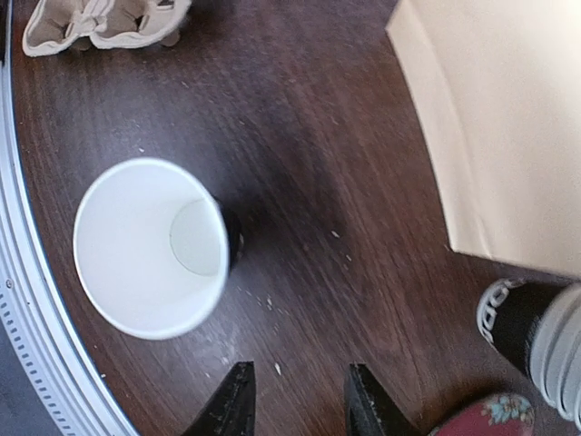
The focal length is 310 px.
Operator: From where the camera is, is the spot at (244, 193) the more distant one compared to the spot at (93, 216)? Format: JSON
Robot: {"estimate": true}
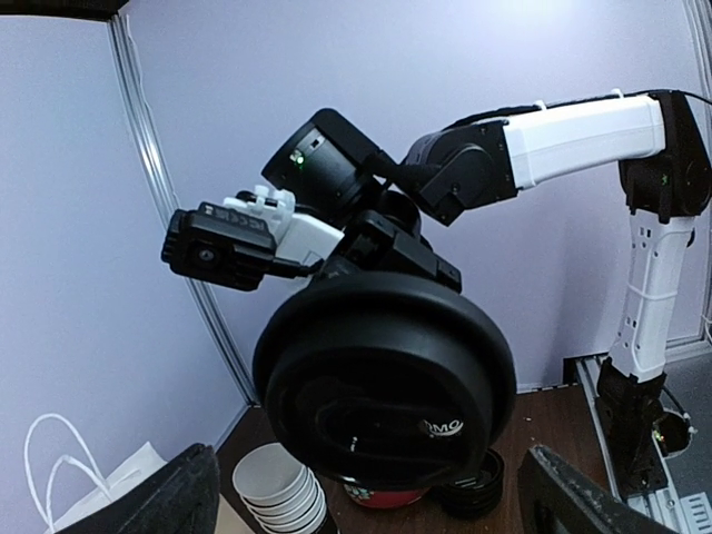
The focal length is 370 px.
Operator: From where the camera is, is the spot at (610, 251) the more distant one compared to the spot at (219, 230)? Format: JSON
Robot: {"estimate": true}
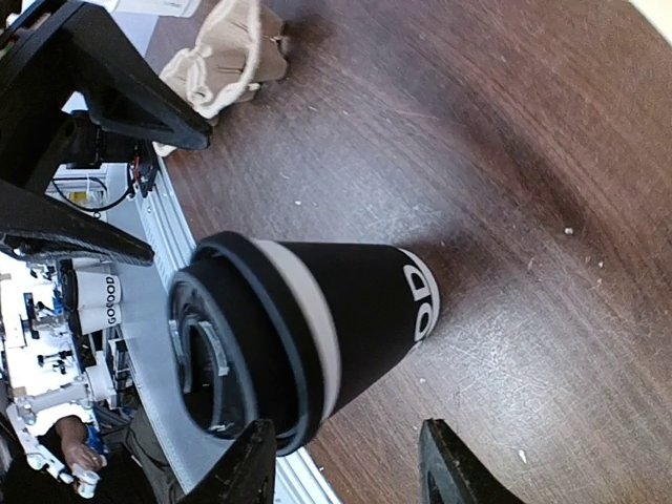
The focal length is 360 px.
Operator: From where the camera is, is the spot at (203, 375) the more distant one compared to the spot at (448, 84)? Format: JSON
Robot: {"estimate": false}
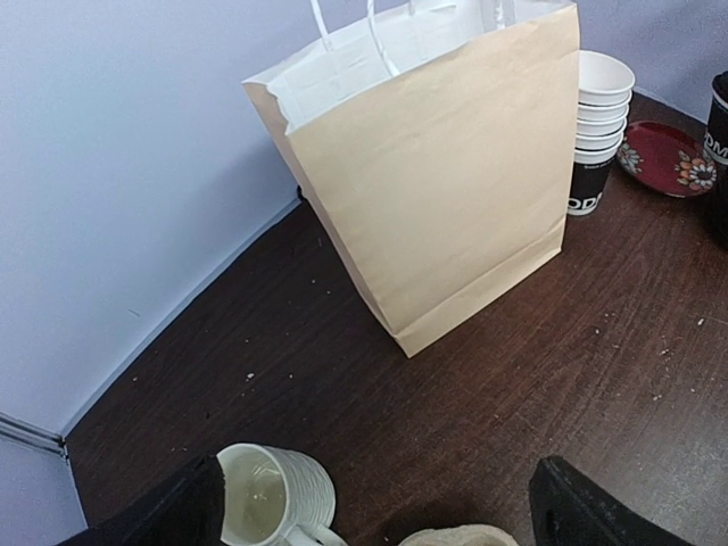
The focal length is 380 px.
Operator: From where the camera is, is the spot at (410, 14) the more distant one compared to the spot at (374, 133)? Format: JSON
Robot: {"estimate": true}
